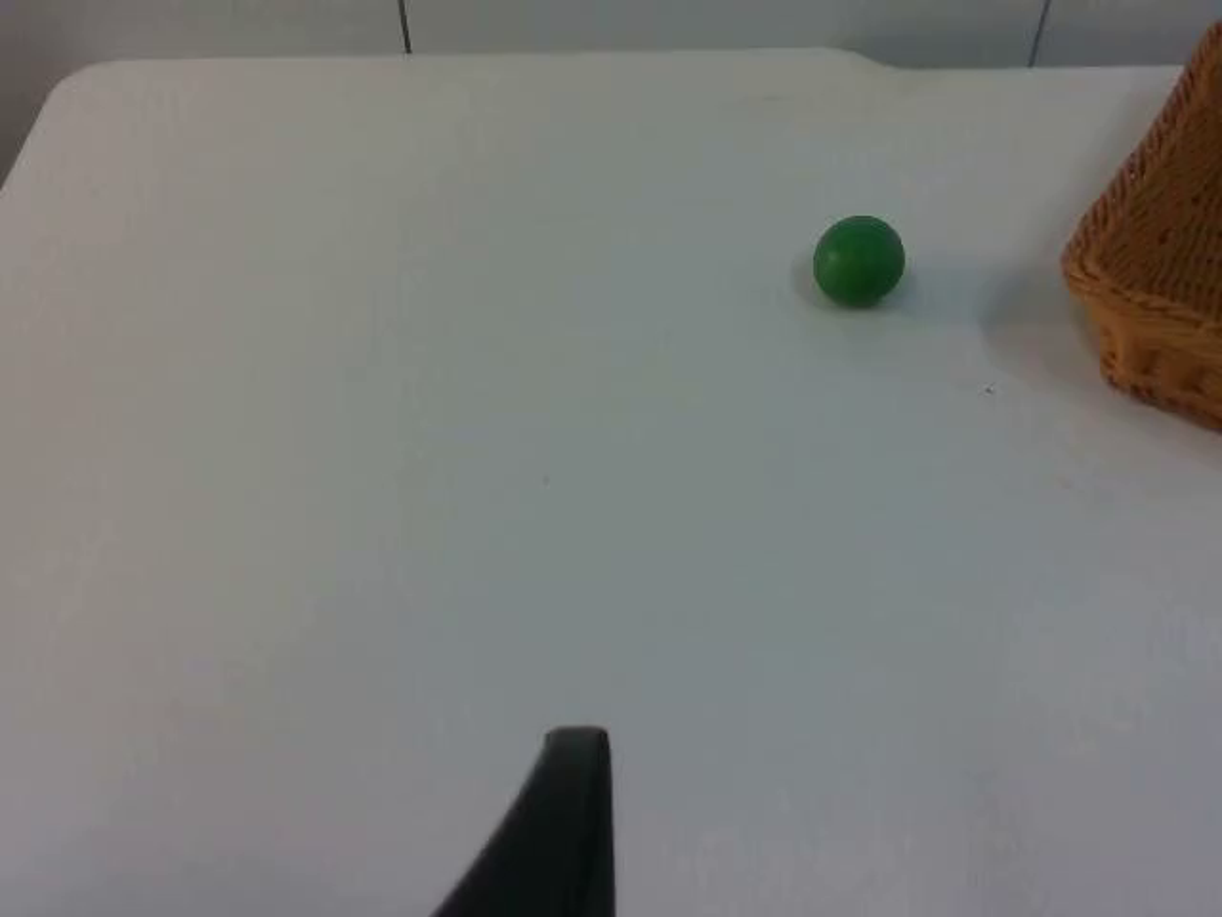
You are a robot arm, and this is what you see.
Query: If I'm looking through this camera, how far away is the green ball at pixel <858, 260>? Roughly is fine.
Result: 0.57 m
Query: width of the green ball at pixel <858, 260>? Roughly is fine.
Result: 0.04 m
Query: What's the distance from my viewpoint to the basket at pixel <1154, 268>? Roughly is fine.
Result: 0.58 m
